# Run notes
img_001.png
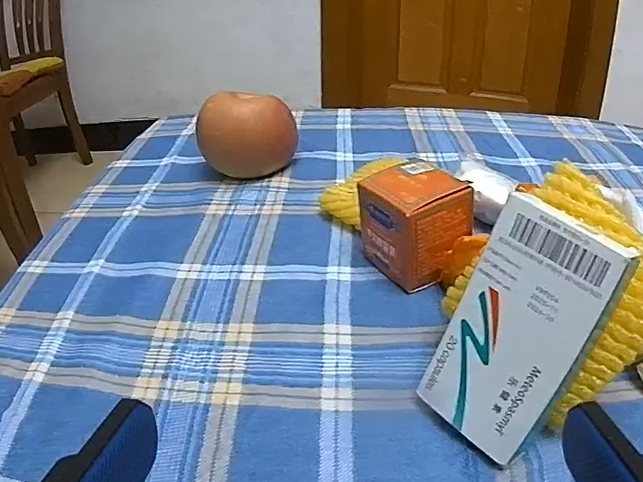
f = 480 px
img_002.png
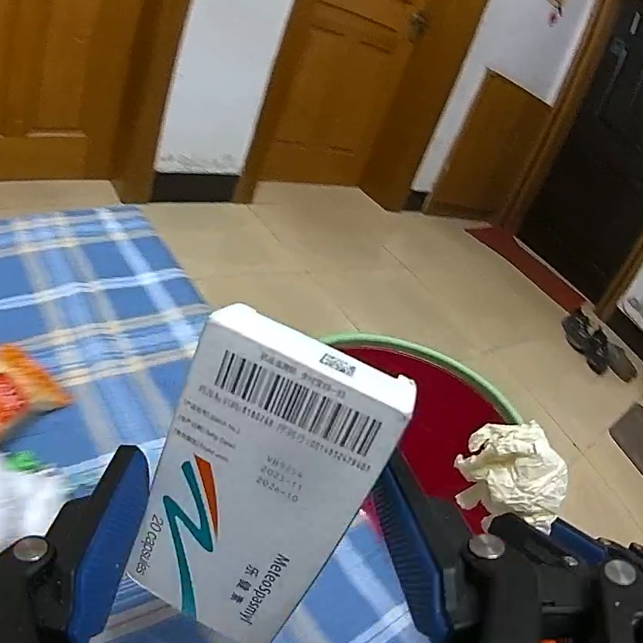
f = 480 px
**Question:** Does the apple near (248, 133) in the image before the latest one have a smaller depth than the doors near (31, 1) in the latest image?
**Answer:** Yes.

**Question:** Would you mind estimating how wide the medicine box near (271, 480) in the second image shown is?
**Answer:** 0.048 metres.

